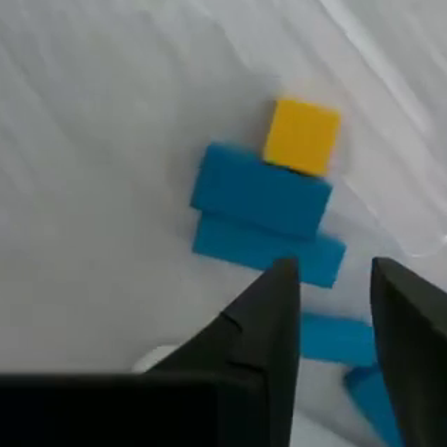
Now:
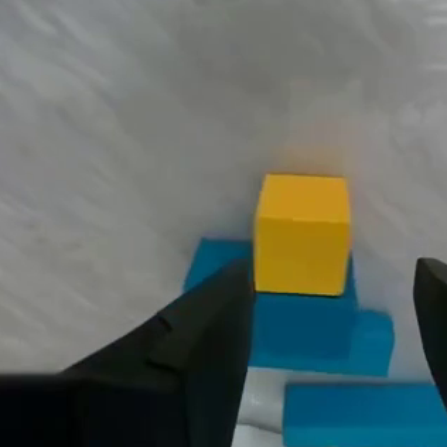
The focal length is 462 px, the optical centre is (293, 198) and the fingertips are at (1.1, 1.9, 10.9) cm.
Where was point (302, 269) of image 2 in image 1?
[299, 150]
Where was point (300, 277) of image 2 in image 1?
[297, 156]
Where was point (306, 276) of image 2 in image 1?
[301, 156]
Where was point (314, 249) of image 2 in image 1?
[312, 136]
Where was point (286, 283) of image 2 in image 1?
[286, 158]
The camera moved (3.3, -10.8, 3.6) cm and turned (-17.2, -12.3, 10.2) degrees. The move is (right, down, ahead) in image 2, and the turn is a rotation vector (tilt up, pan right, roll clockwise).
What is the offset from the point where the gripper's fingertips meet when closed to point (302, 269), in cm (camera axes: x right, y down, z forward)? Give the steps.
In image 1: (299, 150)
Lens distortion: small
Without the rotation = (299, 150) rotated by (17.2, 12.3, -10.2) degrees = (382, -12)
Shift in y = -12 - 269 = -281 px
Pixels from centre = -12 - 198 = -210 px
Depth = (focal length * move down - pixels from centre * move ahead) / shift = (462 * (-10.8) - (-210) * 3.6) / (-281) = (-4989.6 - (-756)) / (-281) = -4233.6 / (-281) = 15.1 cm
Right of the camera = (x - centre x) * depth / focal length = (302 - 293) * 15.1 / 462 = 0.3 cm
Down from the camera = (y - centre y) * depth / focal length = (269 - 198) * 15.1 / 462 = 2.3 cm
Offset = (right, down, depth) - fingertips = (0.3, 2.3, 15.1) - (1.1, 1.9, 10.9) = (-0.8, 0.4, 4.2) cm
Would closing now pinch that exact spot? no
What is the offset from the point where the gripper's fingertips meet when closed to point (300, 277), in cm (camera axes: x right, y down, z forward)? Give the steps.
In image 1: (297, 156)
Lens distortion: small
Without the rotation = (297, 156) rotated by (17.2, 12.3, -10.2) degrees = (381, -5)
Shift in y = -5 - 277 = -282 px
Pixels from centre = -5 - 198 = -203 px
Depth = (focal length * move down - pixels from centre * move ahead) / shift = (462 * (-10.8) - (-203) * 3.6) / (-282) = (-4989.6 - (-730.8)) / (-282) = -4258.8 / (-282) = 15.1 cm
Right of the camera = (x - centre x) * depth / focal length = (300 - 293) * 15.1 / 462 = 0.2 cm
Down from the camera = (y - centre y) * depth / focal length = (277 - 198) * 15.1 / 462 = 2.6 cm
Offset = (right, down, depth) - fingertips = (0.2, 2.6, 15.1) - (1.1, 1.9, 10.9) = (-0.9, 0.7, 4.2) cm
Would closing now pinch that exact spot? no
